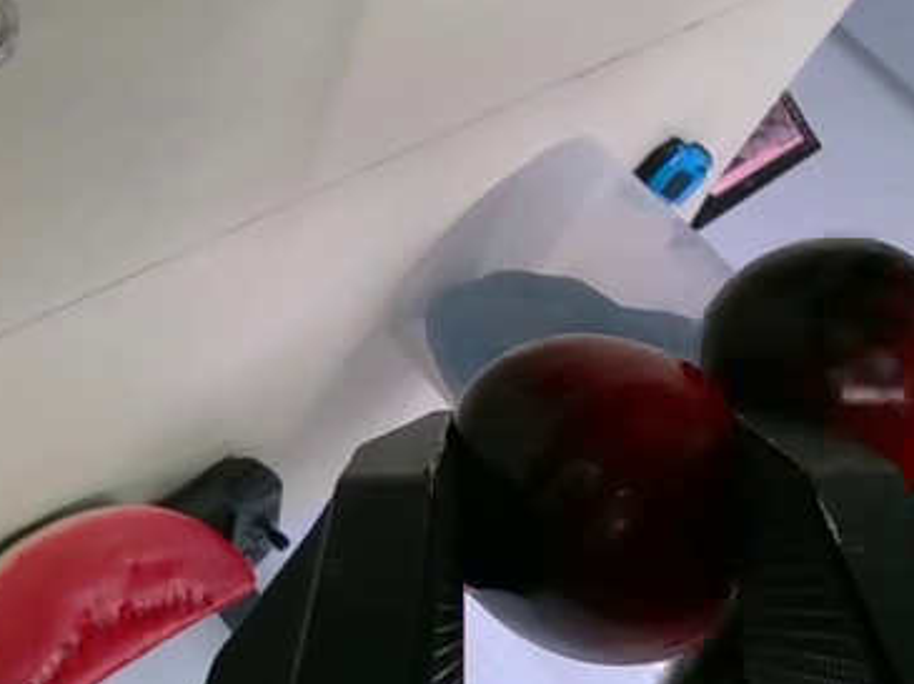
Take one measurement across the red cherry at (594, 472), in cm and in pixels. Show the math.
Actual span: about 3.0 cm
Edge pixels: (594, 339), (594, 660)
Apparent span = 660 - 339 = 321 px
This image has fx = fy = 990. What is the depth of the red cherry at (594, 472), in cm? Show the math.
Depth = focal length * actual span / apparent span = 990 * 3.0 / 321 = 9.3 cm
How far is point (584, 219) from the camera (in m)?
0.47
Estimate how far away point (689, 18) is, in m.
0.48
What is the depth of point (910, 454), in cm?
9.7
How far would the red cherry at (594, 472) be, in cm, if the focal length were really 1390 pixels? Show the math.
Depth = focal length * actual span / apparent span = 1390 * 3.0 / 321 = 13.0 cm
